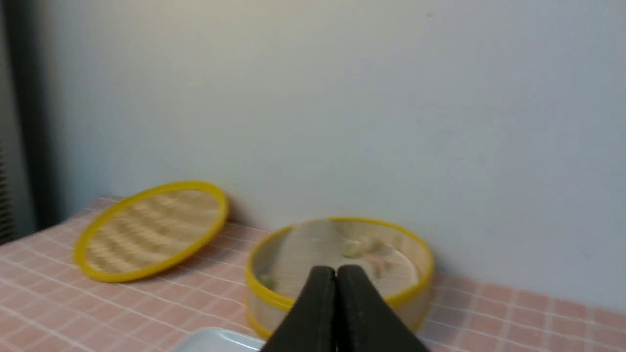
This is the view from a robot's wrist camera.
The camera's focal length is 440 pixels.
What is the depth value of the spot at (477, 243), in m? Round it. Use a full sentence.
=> Along the camera's viewing axis, the spot at (477, 243) is 0.62 m out.
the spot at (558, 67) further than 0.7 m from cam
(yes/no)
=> no
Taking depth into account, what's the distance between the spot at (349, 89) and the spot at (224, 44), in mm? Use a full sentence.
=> Taking depth into account, the spot at (349, 89) and the spot at (224, 44) are 212 mm apart.
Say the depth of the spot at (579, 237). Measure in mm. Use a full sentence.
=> Looking through the camera, the spot at (579, 237) is about 560 mm away.
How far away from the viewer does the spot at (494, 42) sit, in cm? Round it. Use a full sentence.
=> The distance from the camera to the spot at (494, 42) is 51 cm.
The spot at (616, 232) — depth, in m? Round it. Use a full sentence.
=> The spot at (616, 232) is at a depth of 0.54 m.
